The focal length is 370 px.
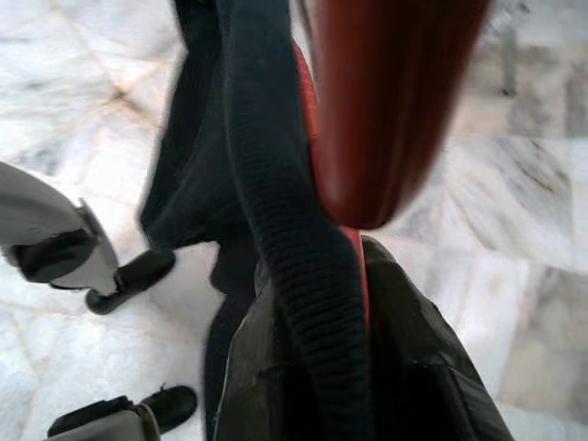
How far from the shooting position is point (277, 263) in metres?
0.061

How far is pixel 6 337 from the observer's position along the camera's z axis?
735mm

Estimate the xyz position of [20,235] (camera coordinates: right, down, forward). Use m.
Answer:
(-0.282, 0.022, 0.382)

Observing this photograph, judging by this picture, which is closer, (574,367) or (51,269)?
(51,269)

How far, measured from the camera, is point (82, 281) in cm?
54.5

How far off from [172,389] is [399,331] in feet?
2.515

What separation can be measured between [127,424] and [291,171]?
0.400 meters

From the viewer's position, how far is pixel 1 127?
2.967 ft

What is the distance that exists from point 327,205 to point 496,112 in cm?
109.9

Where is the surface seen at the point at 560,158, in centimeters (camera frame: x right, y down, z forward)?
(69.2, -14.5, 95.0)

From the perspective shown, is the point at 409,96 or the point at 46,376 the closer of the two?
the point at 409,96

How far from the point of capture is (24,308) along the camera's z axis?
75.6 cm

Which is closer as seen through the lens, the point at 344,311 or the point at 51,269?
the point at 344,311

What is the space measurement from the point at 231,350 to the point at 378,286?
0.094 feet

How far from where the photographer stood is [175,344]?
74.0cm

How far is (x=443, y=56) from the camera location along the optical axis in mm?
61

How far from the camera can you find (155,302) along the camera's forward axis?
76.7cm

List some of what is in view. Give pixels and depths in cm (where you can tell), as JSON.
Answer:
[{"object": "red hanger", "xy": [395, 101]}, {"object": "collar", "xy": [277, 239], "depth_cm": 6.3}]
